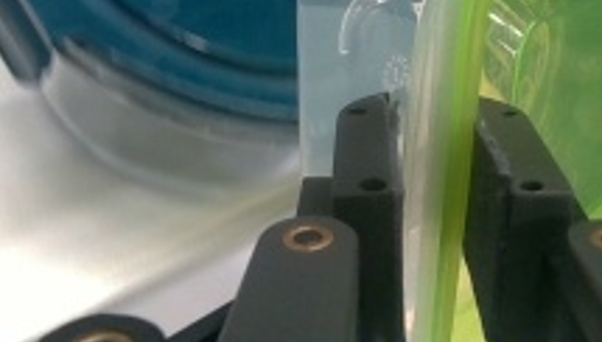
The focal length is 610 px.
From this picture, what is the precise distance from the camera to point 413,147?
97 mm

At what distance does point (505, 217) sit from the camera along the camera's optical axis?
7.9 cm

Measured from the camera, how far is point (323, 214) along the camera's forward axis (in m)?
0.088

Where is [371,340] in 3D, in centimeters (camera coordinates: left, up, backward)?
(-1.0, -2.5, -8.8)

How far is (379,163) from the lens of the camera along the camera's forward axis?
8.9 centimetres

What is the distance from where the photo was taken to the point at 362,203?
81 mm

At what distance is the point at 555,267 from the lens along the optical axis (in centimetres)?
7.6

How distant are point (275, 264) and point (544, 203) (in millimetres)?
36

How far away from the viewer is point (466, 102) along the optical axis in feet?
0.305

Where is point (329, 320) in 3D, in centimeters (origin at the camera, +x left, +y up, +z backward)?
(-0.3, -1.5, -6.1)

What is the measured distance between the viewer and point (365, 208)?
8.1 cm

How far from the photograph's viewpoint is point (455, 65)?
0.298 ft

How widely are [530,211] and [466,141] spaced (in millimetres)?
21

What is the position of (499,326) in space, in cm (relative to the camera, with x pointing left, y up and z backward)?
(-2.9, -2.3, -8.6)
